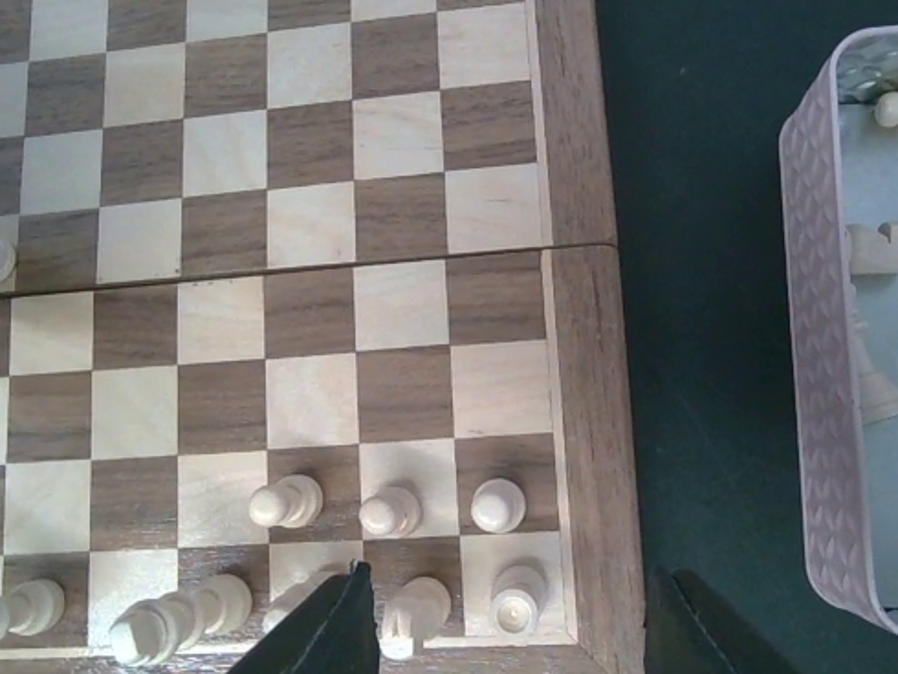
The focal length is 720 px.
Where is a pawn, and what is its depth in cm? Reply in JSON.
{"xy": [290, 500], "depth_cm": 20.6}
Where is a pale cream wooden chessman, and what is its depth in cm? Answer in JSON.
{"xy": [156, 629], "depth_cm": 17.7}
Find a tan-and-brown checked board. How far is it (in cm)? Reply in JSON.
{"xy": [283, 162], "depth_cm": 24.3}
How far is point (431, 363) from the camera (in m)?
0.228
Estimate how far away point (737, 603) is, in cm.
23.2
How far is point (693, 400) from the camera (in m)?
0.242
